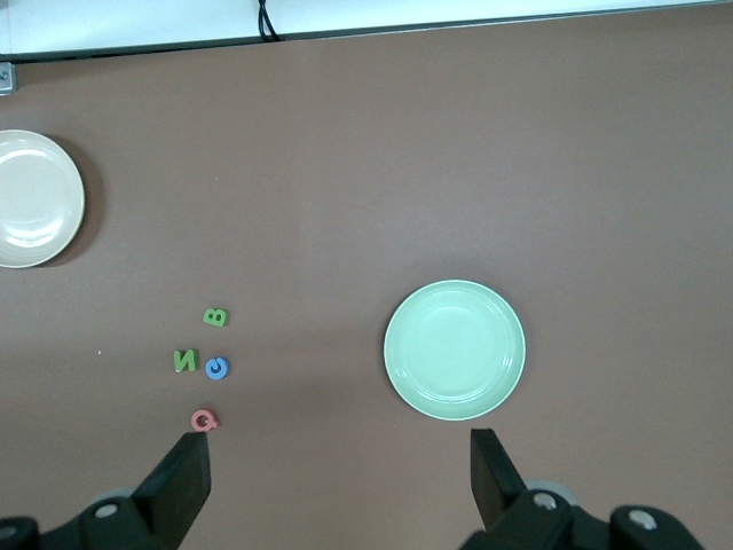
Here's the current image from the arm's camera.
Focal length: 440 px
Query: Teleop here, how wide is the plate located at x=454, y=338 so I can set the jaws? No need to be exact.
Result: 199mm
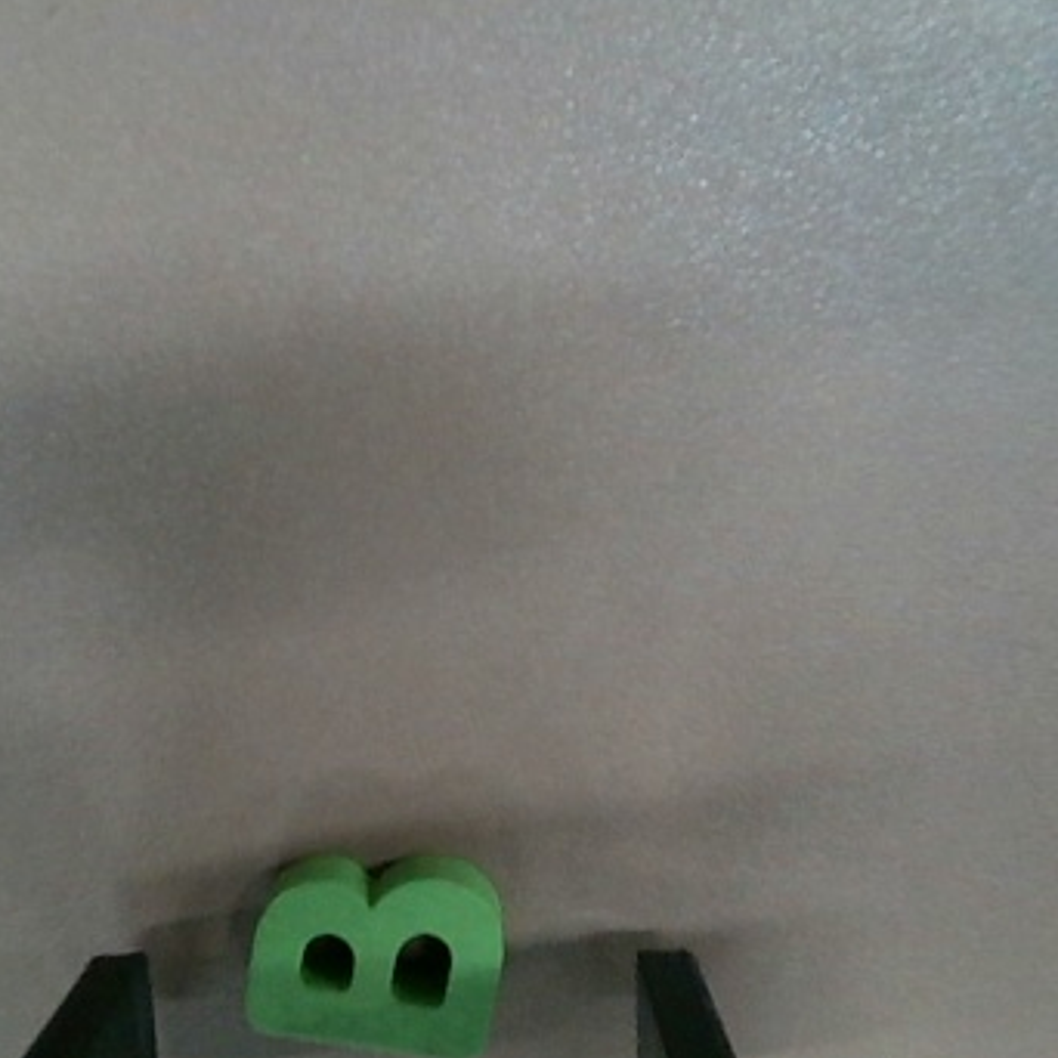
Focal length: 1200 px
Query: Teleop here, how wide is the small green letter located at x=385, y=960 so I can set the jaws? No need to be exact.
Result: 29mm
